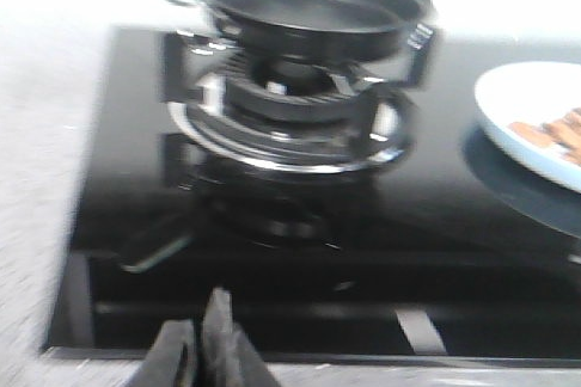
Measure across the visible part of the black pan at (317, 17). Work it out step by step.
True size ≈ 14.3 cm
Opposite edges: (212, 17), (423, 17)
Size in the image = 423 - 212 = 211 px
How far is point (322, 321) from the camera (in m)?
0.28
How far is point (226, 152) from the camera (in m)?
0.39
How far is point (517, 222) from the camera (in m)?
0.35
